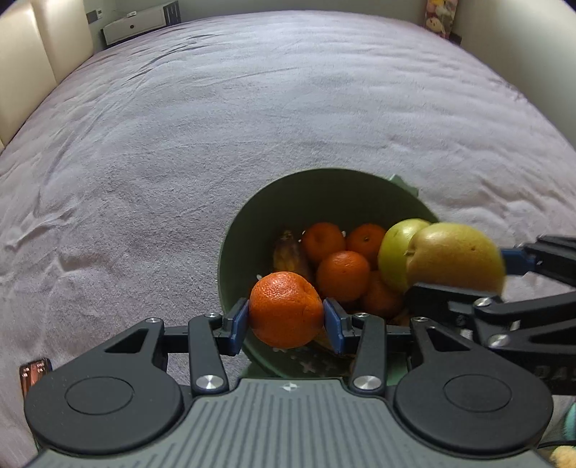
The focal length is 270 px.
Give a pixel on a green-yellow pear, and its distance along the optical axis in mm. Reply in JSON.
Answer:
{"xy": [394, 252], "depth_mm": 186}

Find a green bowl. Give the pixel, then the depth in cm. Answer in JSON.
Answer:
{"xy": [317, 191], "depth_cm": 24.0}

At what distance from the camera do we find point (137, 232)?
0.932 feet

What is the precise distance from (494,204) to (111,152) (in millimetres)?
623

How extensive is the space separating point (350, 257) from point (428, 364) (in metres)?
0.151

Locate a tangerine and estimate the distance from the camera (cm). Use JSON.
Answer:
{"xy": [286, 310], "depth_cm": 12.8}

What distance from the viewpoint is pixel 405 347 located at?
0.090 meters

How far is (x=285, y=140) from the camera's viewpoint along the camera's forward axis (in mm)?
368

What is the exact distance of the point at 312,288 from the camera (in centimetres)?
14.2

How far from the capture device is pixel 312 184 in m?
0.235

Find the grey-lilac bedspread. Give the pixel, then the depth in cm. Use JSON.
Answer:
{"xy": [252, 126], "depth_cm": 39.2}

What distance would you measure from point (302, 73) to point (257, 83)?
108mm

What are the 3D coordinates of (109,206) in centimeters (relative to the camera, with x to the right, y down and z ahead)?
(-24.7, -4.8, 30.9)

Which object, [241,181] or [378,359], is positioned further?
[241,181]

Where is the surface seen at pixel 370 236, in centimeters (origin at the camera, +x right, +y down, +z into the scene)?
(7.2, -0.4, 23.2)

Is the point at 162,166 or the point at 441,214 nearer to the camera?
the point at 441,214

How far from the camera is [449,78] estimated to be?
560 mm

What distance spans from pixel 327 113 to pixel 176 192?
27.2 cm

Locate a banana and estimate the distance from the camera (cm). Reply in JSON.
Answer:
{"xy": [290, 254], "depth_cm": 23.2}

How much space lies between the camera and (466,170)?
0.338 metres

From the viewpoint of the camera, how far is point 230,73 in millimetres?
521

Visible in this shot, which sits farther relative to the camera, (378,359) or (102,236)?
(102,236)
